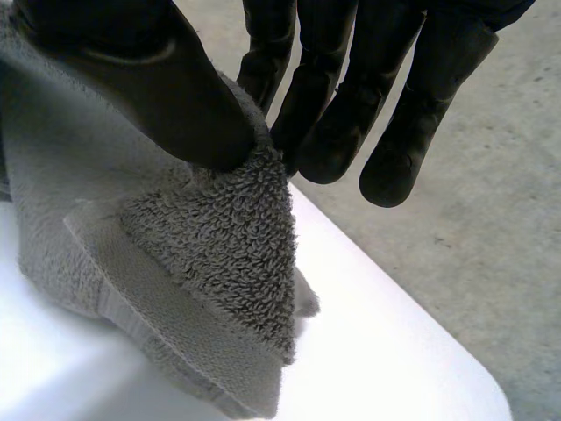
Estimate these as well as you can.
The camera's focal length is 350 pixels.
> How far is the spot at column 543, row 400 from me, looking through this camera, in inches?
21.5 in
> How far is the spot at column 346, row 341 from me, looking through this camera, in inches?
16.0 in
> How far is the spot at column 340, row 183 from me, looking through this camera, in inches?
24.9 in
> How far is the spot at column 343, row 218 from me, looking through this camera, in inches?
25.2 in
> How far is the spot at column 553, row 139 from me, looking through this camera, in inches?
19.1 in
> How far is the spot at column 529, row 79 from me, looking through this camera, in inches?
19.2 in
